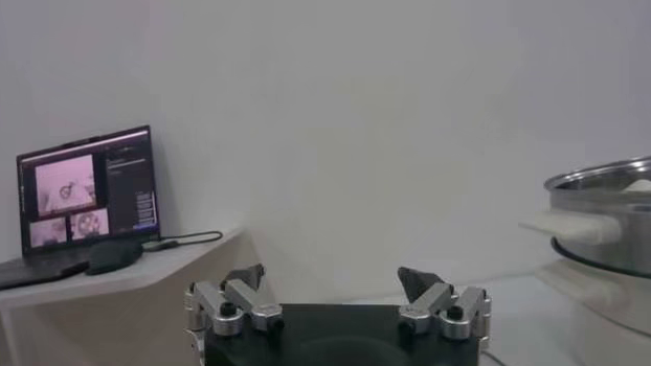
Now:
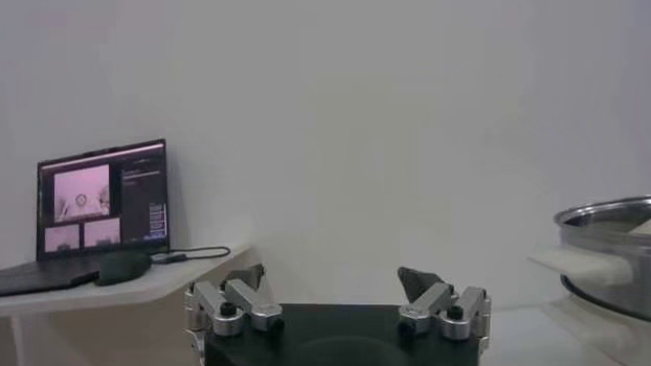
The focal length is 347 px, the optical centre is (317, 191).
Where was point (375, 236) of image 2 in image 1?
[367, 214]
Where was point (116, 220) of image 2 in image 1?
[104, 210]
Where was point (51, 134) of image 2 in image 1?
[29, 126]
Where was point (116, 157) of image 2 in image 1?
[99, 146]
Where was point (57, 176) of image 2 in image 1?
[37, 169]
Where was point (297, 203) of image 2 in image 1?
[288, 184]
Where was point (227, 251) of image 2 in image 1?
[220, 235]
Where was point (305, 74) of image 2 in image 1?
[289, 53]
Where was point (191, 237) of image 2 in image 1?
[181, 223]
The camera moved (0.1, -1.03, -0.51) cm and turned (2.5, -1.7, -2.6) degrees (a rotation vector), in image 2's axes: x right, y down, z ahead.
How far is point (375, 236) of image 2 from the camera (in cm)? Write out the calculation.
Match in image 1: (367, 214)
Lens distortion: small
With the camera's turn undone = (367, 214) rotated by (-2.5, 1.7, 2.6) degrees = (376, 232)
Parallax in y = 232 − 236 = -4 px, too small to triangulate
Estimated depth ≈ 74.2 cm
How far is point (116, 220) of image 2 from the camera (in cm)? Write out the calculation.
Match in image 1: (104, 210)
Lens distortion: small
With the camera's turn undone = (104, 210) rotated by (-2.5, 1.7, 2.6) degrees = (116, 215)
Parallax in y = 215 − 220 = -5 px, too small to triangulate
Estimated depth ≈ 79.9 cm
